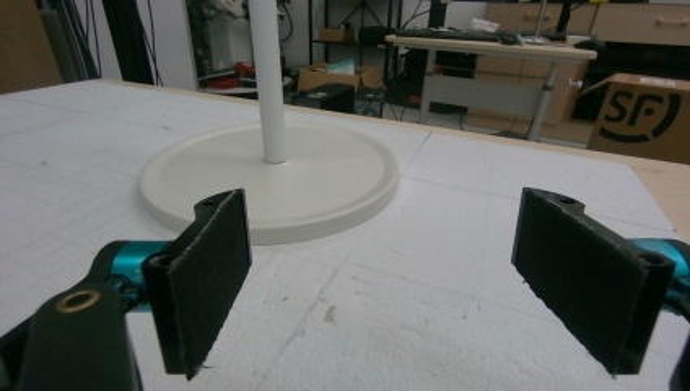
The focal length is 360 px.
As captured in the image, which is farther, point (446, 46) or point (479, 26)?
point (479, 26)

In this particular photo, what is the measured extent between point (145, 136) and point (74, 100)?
0.223 m

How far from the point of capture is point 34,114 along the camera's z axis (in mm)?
435

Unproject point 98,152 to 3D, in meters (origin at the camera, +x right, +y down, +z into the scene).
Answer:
(-0.236, -0.041, 0.335)

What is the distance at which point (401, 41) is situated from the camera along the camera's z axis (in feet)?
4.842

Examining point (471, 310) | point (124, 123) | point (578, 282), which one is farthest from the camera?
point (124, 123)

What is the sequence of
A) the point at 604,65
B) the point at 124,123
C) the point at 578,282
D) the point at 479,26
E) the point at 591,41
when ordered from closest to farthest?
the point at 578,282
the point at 124,123
the point at 591,41
the point at 479,26
the point at 604,65

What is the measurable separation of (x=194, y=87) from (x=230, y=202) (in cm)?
263.5

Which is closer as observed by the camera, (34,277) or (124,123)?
(34,277)

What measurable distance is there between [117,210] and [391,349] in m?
0.208

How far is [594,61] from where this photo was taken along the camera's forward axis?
2.009 metres

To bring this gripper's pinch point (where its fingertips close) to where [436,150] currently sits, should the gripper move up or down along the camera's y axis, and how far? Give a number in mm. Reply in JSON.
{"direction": "up", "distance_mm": 51}

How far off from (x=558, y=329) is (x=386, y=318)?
8.1 centimetres

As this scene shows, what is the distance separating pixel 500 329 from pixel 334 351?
78mm

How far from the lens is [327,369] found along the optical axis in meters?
0.144

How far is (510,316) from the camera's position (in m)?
0.171

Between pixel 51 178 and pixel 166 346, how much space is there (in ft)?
1.004

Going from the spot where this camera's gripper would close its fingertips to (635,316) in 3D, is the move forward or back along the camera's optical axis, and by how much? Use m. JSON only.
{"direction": "back", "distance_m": 0.047}

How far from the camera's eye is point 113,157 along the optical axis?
0.326 meters

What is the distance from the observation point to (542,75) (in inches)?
84.47

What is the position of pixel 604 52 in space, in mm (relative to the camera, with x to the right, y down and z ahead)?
(1460, -798, 1973)

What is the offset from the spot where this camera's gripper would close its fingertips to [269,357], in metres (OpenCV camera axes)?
(-0.041, 0.062, 0.036)

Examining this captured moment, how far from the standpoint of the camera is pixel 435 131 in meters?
0.414

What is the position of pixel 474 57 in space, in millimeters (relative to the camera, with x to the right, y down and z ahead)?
(873, -925, 2380)

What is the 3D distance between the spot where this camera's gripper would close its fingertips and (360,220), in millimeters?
126

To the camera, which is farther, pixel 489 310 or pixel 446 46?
pixel 446 46

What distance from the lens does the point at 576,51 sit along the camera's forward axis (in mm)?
1197
